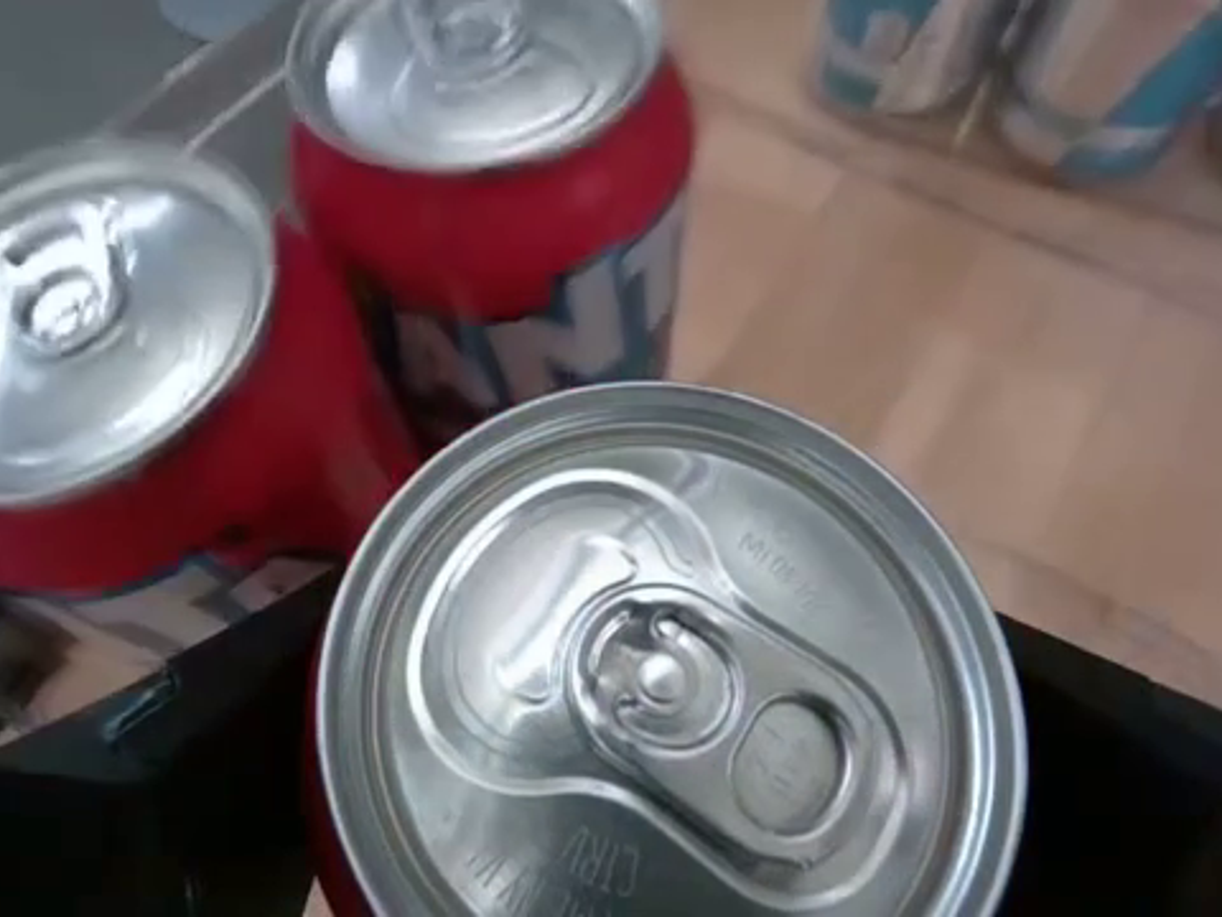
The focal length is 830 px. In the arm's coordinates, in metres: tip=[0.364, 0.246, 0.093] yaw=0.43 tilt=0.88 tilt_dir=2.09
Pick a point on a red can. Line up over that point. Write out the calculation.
Red can: pixel (675, 663)
Where the gripper would land: (592, 612)
Gap right in the picture ≈ 0.007 m
Gap up in the picture ≈ -0.021 m
Picture right, in the arm's axes = (cos(yaw), sin(yaw)) = (cos(0.43), sin(0.43)) = (0.909, 0.417)
Picture up, in the arm's axes = (-sin(yaw), cos(yaw)) = (-0.417, 0.909)
Move = gap right * picture right + gap up * picture up = 0.007 * (0.909, 0.417) + (-0.021) * (-0.417, 0.909) = (0.015, -0.016) m
New position = tip + move = (0.364, 0.246) + (0.015, -0.016) = (0.379, 0.230) m
Distance to move = sqrt(0.015^2 + (-0.016)^2) = 0.022 m
Lined up already (within 0.02 m)? 0.022 >= 0.02, so no
